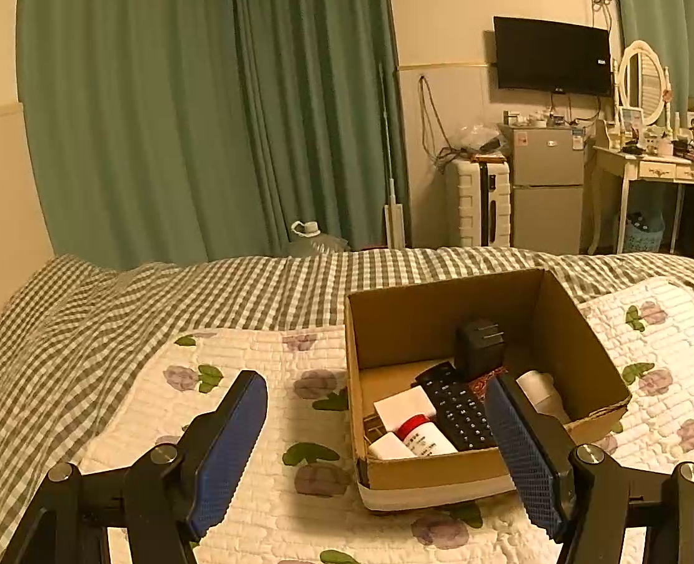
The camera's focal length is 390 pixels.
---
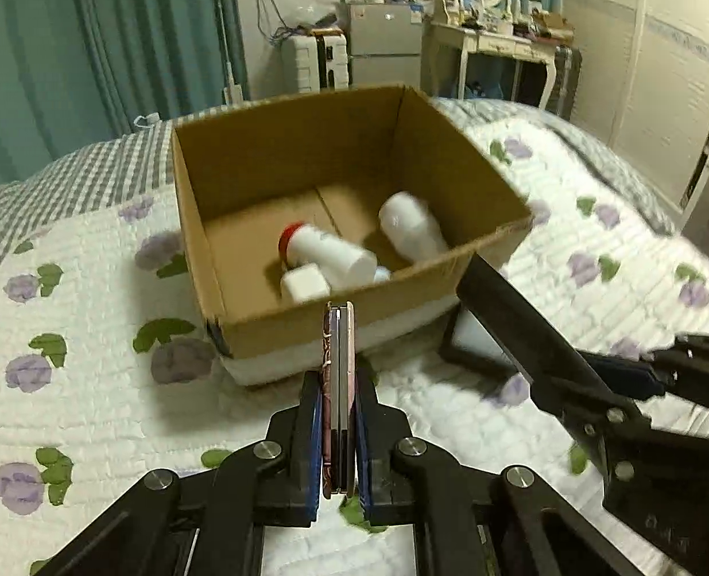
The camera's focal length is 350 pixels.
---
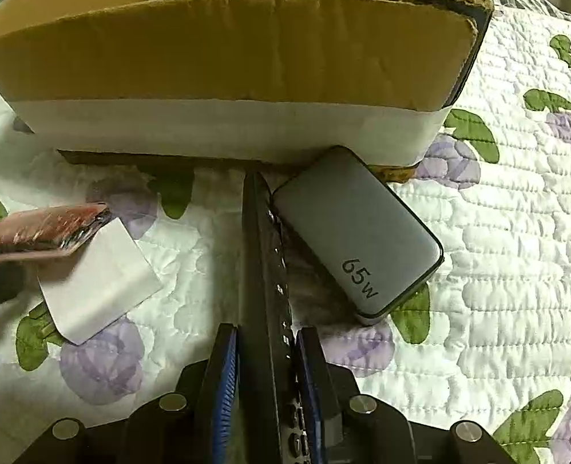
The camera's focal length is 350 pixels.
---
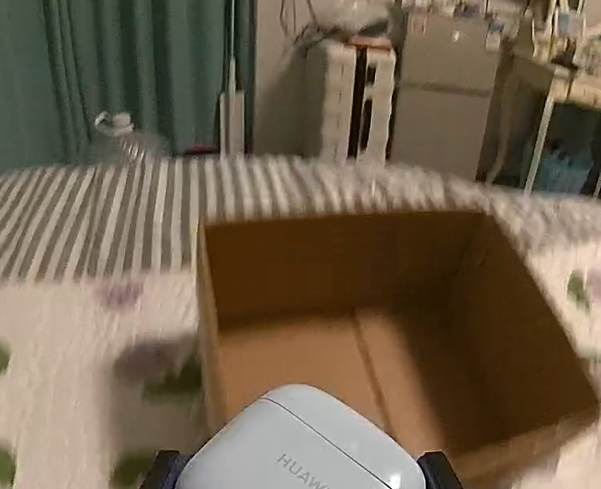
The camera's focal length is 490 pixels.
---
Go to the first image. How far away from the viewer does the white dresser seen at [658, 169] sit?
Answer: 1.42 metres.
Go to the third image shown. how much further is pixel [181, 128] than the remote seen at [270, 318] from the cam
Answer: 0.04 metres.
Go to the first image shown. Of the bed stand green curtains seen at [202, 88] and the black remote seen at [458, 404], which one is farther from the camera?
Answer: The bed stand green curtains.
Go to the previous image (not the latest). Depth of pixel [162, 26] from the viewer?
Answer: 0.09 metres.
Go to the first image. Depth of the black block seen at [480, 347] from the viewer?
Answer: 0.34 metres.
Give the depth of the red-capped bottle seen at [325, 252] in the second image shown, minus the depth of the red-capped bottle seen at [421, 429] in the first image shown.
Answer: -0.07 metres.
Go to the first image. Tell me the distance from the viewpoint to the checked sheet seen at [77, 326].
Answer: 0.51 metres.
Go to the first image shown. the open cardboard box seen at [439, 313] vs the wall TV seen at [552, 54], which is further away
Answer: The wall TV.
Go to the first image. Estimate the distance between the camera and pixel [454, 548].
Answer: 0.25 metres.
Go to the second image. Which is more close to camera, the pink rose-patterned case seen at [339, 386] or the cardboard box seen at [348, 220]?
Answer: The pink rose-patterned case.
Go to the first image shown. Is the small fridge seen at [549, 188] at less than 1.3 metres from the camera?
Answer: No.
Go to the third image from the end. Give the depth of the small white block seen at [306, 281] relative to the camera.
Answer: 0.23 metres.
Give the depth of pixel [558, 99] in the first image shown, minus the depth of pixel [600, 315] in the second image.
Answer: 1.49 metres.
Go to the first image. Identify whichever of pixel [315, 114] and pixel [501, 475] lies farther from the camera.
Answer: Pixel [315, 114].
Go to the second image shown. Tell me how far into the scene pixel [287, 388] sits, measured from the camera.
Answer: 0.24 metres.
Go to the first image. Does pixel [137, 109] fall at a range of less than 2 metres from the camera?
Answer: Yes.
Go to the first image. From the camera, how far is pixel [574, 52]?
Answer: 1.58 metres.
